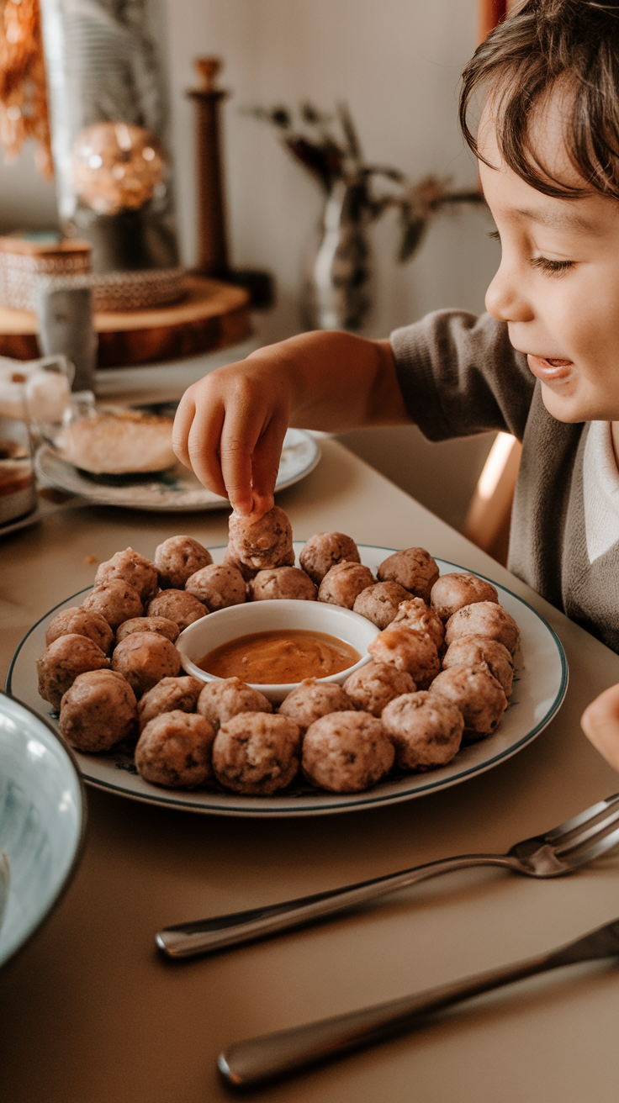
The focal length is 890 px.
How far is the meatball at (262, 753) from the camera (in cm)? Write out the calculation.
Edges: (212, 751), (300, 751)
Physical span ≈ 4.6 cm
Apparent span = 300 − 212 = 88 px
Depth = focal length × physical span / apparent span = 890 × 4.6 / 88 = 46.5 cm
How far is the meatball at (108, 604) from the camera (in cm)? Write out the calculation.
Edges: (99, 584), (141, 616)
Physical span ≈ 3.6 cm
Apparent span = √((141 − 99)² + (616 − 584)²) = 53 px
Depth = focal length × physical span / apparent span = 890 × 3.6 / 53 = 60.5 cm
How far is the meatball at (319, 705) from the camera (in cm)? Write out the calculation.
Edges: (285, 716), (341, 686)
Physical span ≈ 3.6 cm
Apparent span = √((341 − 285)² + (716 − 686)²) = 64 px
Depth = focal length × physical span / apparent span = 890 × 3.6 / 64 = 50.1 cm
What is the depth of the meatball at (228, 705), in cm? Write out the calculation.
Edges: (197, 712), (259, 692)
Physical span ≈ 3.7 cm
Apparent span = √((259 − 197)² + (712 − 692)²) = 65 px
Depth = focal length × physical span / apparent span = 890 × 3.7 / 65 = 50.7 cm
